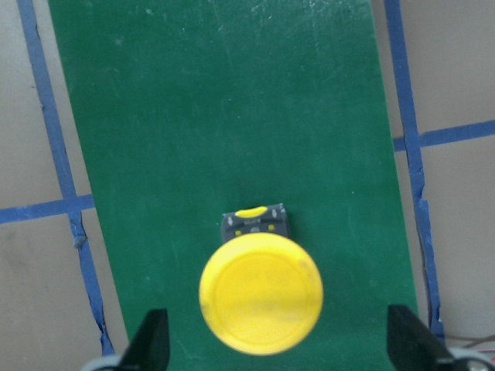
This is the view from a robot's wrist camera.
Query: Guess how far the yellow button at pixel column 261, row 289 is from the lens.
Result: 0.143 meters
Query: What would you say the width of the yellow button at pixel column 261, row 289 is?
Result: 0.051 meters
